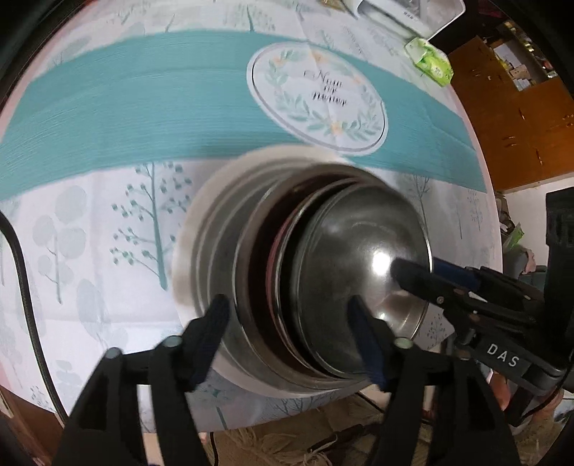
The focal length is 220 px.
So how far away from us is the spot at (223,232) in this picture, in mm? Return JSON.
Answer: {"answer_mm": 150}
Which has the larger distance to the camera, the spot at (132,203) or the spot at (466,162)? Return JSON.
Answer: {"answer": "spot at (466,162)"}
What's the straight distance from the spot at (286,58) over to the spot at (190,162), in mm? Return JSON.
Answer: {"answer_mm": 197}
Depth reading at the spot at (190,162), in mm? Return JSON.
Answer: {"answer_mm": 168}
